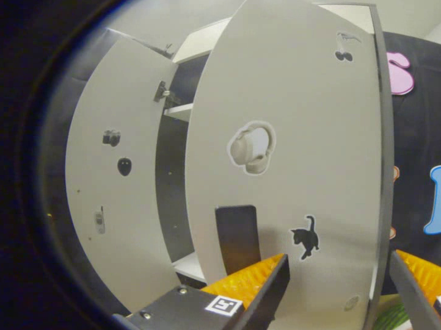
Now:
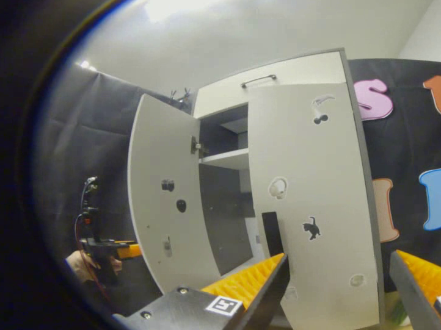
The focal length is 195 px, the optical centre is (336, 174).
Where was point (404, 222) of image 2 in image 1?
[403, 221]
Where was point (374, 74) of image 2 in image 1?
[396, 47]
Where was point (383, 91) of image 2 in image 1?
[405, 66]
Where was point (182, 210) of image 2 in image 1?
[124, 173]
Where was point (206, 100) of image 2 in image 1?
[193, 44]
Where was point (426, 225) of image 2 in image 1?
[427, 227]
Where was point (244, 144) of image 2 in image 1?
hidden
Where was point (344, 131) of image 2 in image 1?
[367, 85]
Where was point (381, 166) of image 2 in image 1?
hidden
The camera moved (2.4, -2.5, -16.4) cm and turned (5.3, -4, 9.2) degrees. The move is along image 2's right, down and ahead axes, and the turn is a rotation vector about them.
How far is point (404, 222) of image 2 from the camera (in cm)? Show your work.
Match in image 1: (403, 221)
Lens distortion: too large to triangulate
Depth ≈ 80.0 cm
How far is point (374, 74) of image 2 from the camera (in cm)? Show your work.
Match in image 1: (396, 47)
Lens distortion: too large to triangulate
Depth ≈ 85.9 cm
